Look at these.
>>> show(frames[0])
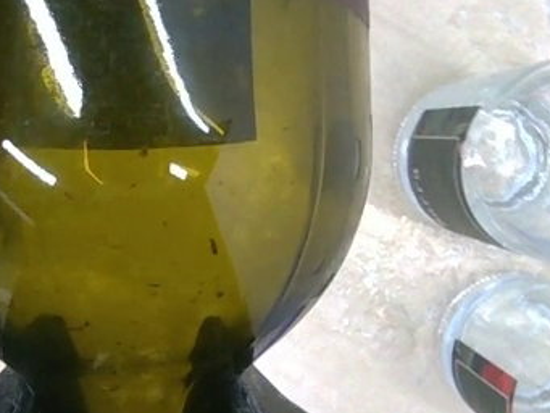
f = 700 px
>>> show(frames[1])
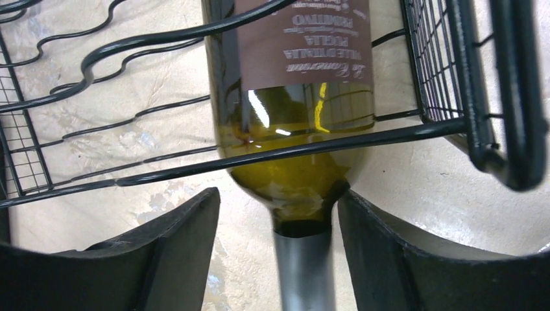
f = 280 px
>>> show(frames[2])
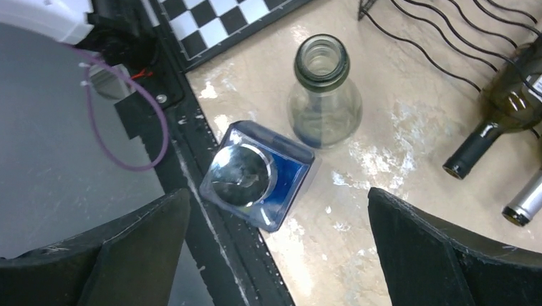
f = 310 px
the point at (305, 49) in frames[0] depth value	98 millimetres
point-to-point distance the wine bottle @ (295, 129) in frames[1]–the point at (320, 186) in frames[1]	25 millimetres
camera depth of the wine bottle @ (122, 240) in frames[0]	88 millimetres
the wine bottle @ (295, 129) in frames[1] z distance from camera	98 millimetres
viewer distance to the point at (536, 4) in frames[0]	462 millimetres
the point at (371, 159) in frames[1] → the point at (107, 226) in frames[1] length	263 millimetres
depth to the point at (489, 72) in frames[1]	151 millimetres
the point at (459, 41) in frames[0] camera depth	458 millimetres
